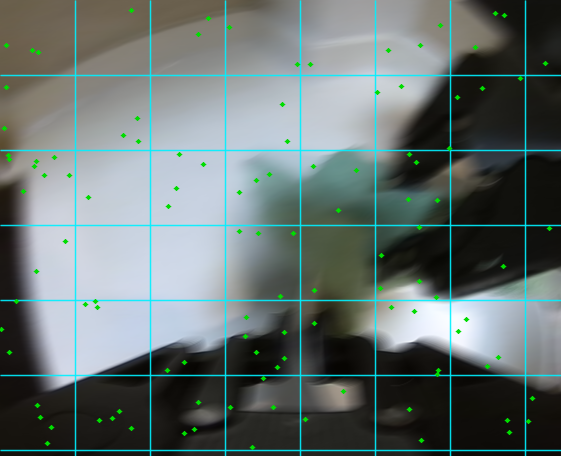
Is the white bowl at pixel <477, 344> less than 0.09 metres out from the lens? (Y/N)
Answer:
N
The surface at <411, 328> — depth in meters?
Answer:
0.192 metres
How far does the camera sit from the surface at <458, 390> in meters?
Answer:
0.058 metres
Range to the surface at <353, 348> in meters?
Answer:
0.098 metres
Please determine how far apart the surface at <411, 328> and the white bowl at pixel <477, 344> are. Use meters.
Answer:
0.053 metres
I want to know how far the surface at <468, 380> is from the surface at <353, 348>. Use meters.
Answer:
0.040 metres
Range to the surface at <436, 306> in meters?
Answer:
0.199 metres
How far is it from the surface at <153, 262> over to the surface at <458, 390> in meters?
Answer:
0.182 metres
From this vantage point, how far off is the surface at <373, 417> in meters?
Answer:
0.056 metres
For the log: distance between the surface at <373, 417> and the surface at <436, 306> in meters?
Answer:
0.169 metres
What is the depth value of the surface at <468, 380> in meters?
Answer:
0.067 metres
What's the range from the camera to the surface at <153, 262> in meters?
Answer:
0.194 metres
